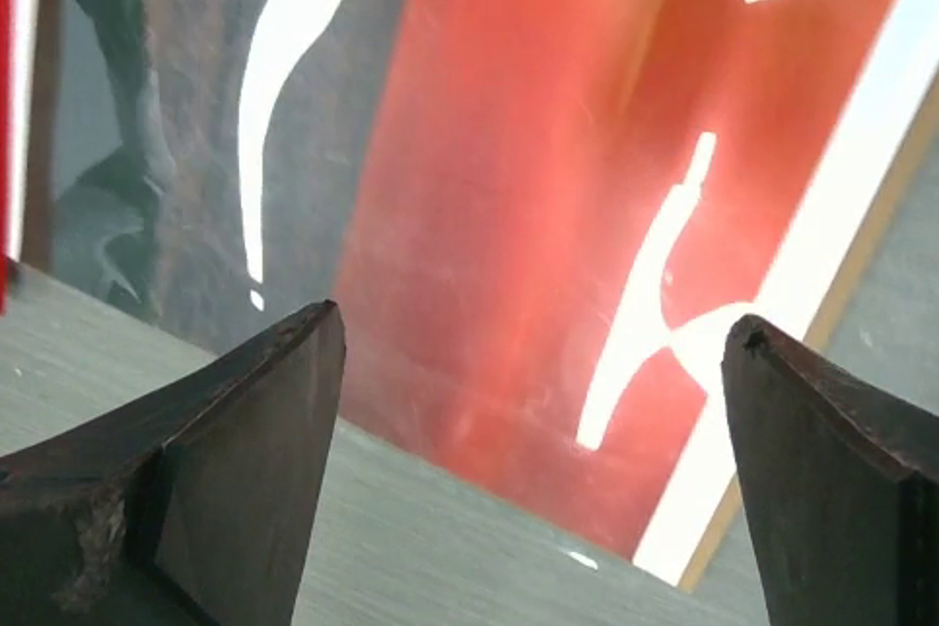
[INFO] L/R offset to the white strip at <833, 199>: right by 85 mm
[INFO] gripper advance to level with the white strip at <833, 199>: 78 mm
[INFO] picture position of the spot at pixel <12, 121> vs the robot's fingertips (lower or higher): higher
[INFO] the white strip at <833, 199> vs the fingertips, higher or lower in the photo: higher
